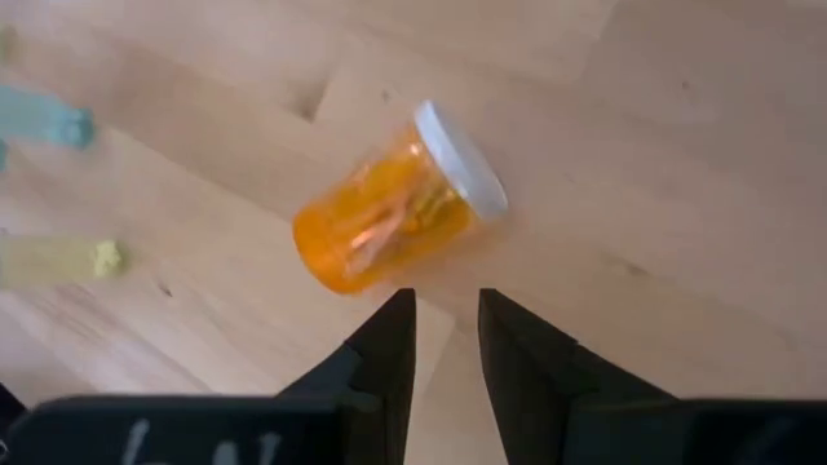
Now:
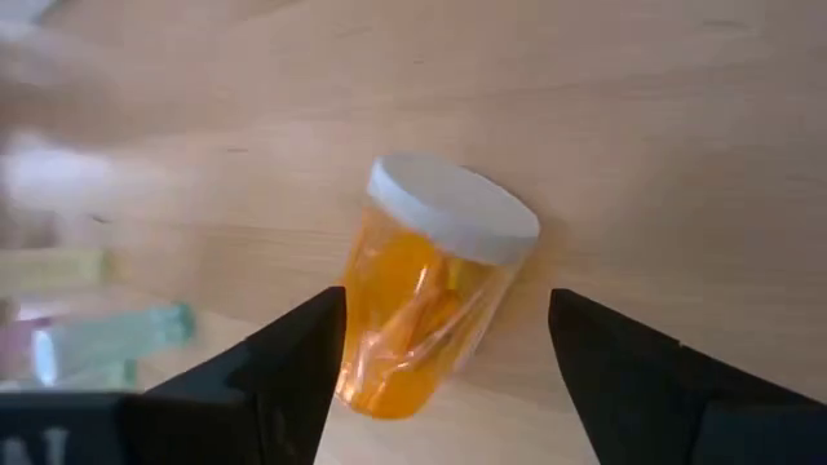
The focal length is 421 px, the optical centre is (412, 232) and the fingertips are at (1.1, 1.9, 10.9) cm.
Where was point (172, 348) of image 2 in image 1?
[64, 147]
